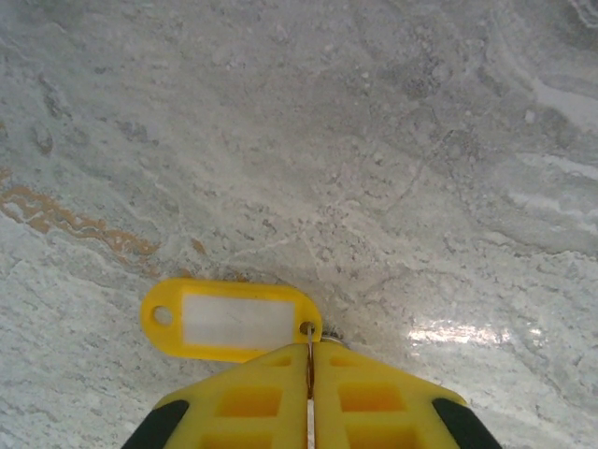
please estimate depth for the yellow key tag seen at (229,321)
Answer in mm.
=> Looks like 99 mm.
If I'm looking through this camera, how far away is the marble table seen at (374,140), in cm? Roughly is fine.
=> 9 cm or so.
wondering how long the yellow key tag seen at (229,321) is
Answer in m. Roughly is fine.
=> Roughly 0.05 m at its longest.
